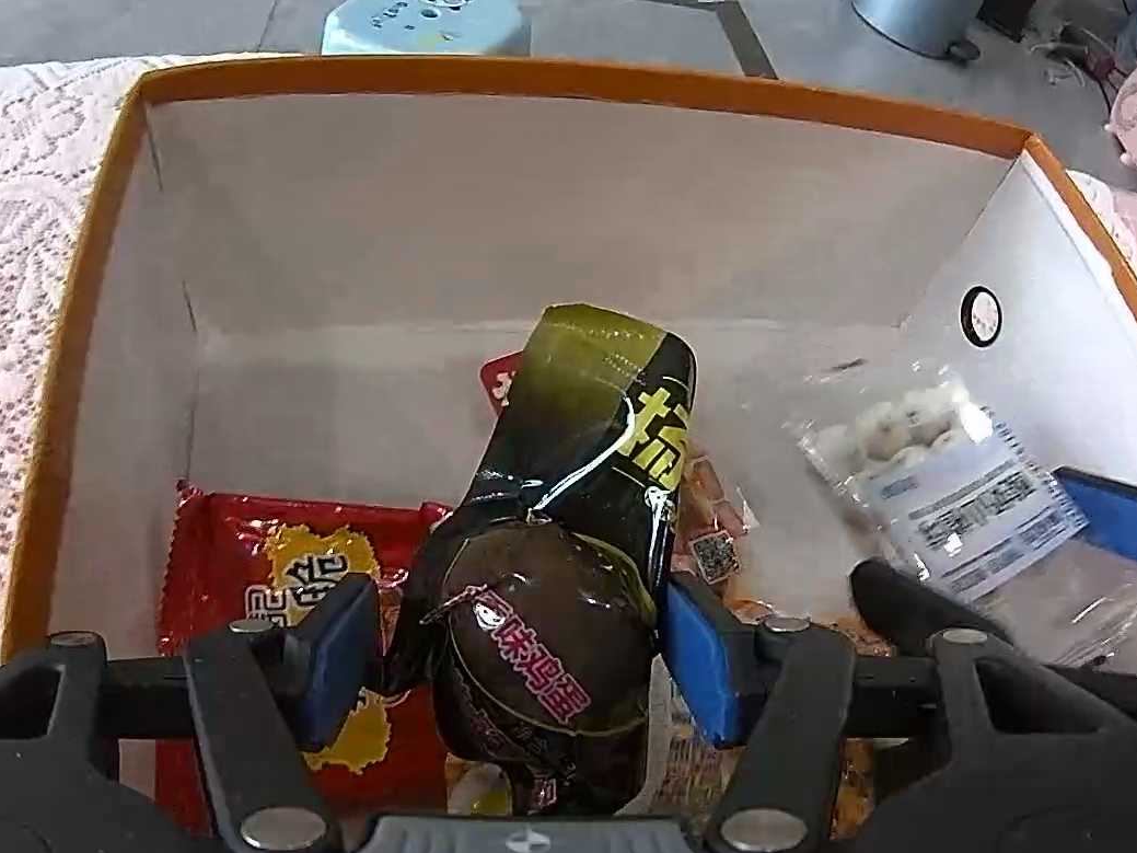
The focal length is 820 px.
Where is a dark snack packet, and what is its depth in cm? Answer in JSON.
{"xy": [525, 622], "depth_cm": 12.7}
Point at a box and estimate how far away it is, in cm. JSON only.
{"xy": [313, 246], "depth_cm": 24.1}
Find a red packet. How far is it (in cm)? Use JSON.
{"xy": [270, 557], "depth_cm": 19.4}
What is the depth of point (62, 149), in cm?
31.7
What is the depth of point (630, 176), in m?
0.236
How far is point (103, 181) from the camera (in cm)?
15.9
